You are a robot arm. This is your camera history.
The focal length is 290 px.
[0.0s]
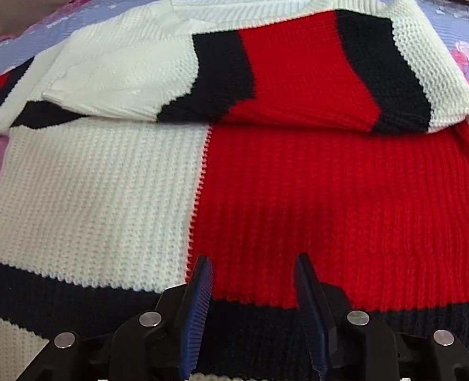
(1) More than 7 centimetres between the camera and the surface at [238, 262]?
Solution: yes
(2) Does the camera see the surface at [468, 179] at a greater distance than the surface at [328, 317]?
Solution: yes
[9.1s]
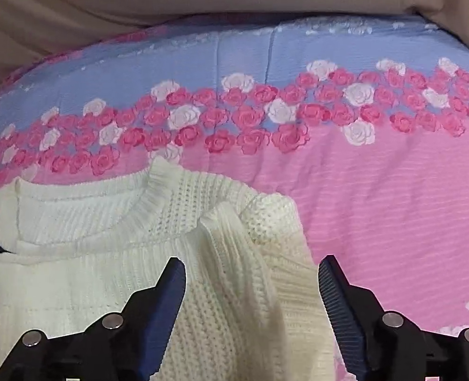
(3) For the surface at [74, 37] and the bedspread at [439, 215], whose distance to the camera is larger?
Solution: the surface at [74, 37]
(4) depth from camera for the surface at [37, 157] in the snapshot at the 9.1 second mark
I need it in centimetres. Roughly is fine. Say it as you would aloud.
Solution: thirty-two centimetres
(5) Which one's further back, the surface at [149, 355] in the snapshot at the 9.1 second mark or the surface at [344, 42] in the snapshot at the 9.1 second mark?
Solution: the surface at [344, 42] in the snapshot at the 9.1 second mark
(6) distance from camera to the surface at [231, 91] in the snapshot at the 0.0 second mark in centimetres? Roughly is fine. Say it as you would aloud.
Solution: twenty-three centimetres
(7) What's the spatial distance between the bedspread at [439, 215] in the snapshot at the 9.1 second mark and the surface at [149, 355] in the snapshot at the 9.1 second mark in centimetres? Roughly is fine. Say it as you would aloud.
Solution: twenty-four centimetres
